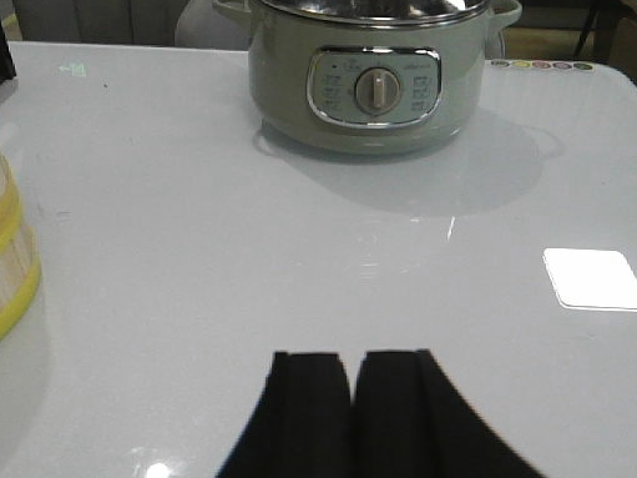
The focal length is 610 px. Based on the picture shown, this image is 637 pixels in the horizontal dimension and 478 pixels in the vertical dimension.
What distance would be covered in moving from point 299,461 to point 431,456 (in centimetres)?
1.9

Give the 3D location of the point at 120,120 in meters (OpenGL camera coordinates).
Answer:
(-0.216, 0.130, -0.684)

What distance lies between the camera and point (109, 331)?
0.43 meters

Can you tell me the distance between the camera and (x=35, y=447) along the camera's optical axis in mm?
358

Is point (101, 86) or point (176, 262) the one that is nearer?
point (176, 262)

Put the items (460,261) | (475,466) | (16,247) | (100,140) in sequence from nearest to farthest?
(475,466) < (16,247) < (460,261) < (100,140)

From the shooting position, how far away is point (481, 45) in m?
0.59

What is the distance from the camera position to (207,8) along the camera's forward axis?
90.4 cm

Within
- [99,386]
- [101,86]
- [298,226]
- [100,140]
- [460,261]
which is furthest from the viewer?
[101,86]

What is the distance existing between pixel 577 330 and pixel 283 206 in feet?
0.87

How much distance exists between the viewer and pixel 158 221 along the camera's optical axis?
0.53 meters

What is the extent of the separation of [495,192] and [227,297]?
27.8cm

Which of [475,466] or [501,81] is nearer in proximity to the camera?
[475,466]

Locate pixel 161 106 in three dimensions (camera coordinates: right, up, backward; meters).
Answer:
(-0.180, 0.152, -0.714)

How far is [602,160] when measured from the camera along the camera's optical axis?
0.63 m

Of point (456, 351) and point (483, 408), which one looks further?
point (456, 351)

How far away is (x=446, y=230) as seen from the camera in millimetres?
523

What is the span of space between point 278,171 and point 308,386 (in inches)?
19.98

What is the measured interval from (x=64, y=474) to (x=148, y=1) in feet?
4.22

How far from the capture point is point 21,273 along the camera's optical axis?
441 mm

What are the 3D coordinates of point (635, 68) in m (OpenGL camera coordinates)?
(0.792, 0.427, -1.509)

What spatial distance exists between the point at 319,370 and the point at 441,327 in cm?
32.9

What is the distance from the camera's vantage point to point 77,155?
0.62 meters
